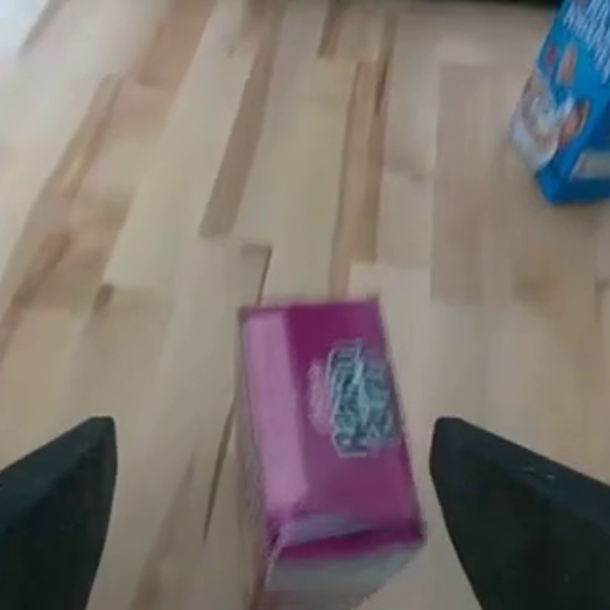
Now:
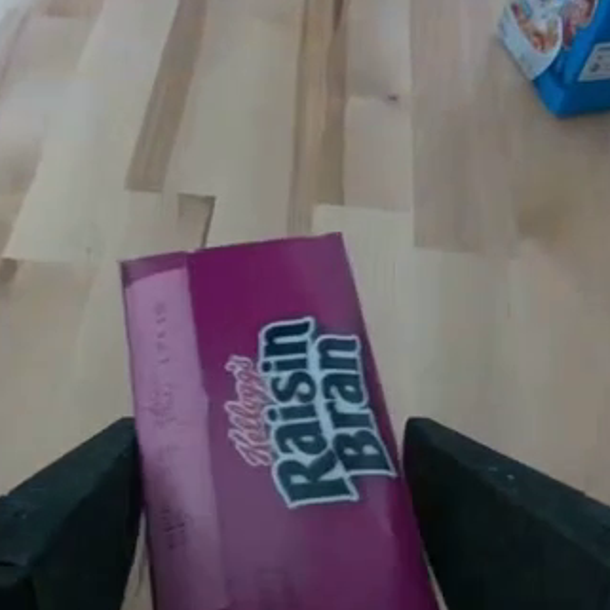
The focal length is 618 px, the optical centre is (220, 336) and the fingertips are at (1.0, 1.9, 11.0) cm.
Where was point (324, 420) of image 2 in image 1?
[362, 408]
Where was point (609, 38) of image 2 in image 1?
[593, 148]
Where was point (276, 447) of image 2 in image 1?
[334, 424]
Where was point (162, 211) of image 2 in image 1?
[229, 256]
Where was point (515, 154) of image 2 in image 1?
[515, 232]
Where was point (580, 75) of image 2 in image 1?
[571, 173]
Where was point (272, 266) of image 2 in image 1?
[342, 317]
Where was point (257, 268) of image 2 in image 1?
[333, 318]
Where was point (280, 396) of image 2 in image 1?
[337, 395]
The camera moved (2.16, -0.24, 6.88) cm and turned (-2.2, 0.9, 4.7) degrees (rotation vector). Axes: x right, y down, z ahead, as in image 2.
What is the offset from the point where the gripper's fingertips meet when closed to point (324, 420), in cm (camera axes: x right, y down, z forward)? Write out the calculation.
Match in image 1: (362, 408)
Lens distortion: small
With the camera's turn undone = (362, 408) rotated by (2.2, -0.9, -4.7) degrees = (356, 372)
Shift in y = 372 - 420 = -48 px
Pixels from centre = 372 - 336 = 36 px
Depth = (focal length × move down - pixels from centre × move ahead) / shift = (618 × (-0.24) - 36 × 6.88) / (-48) = (-148.32 - 247.68) / (-48) = -396 / (-48) = 8.2 cm
Right of the camera = (x - centre x) × depth / focal length = (324 - 220) × 8.2 / 618 = 1.4 cm
Down from the camera = (y - centre y) × depth / focal length = (420 - 336) × 8.2 / 618 = 1.1 cm
From the fingertips = (right, down, depth) - fingertips = (1.4, 1.1, 8.2) - (1.0, 1.9, 11.0) = (0.4, -0.8, -2.8) cm
Is that point where the fingertips would close? maybe
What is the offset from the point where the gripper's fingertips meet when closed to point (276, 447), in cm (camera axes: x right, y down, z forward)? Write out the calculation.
Match in image 1: (334, 424)
Lens distortion: small
With the camera's turn undone = (334, 424) rotated by (2.2, -0.9, -4.7) degrees = (329, 391)
Shift in y = 391 - 447 = -56 px
Pixels from centre = 391 - 336 = 55 px
Depth = (focal length × move down - pixels from centre × move ahead) / shift = (618 × (-0.24) - 55 × 6.88) / (-56) = (-148.32 - 378.4) / (-56) = -526.72 / (-56) = 9.4 cm
Right of the camera = (x - centre x) × depth / focal length = (276 - 220) × 9.4 / 618 = 0.9 cm
Down from the camera = (y - centre y) × depth / focal length = (447 - 336) × 9.4 / 618 = 1.7 cm
From the fingertips = (right, down, depth) - fingertips = (0.9, 1.7, 9.4) - (1.0, 1.9, 11.0) = (-0.1, -0.2, -1.6) cm
Is that point where the fingertips would close? yes
